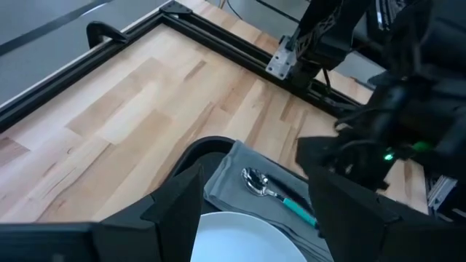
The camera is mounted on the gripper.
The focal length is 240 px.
**Question:** What up/down adjustment of the end effector, in its own frame, centers it on the teal-handled spoon at (256, 181)?
A) down by 16 centimeters
B) up by 16 centimeters
**Answer:** A

**Question:** For this image, determine the depth of the teal-handled spoon at (256, 181).
A) 5 centimeters
B) 40 centimeters
C) 20 centimeters
D) 11 centimeters
**Answer:** B

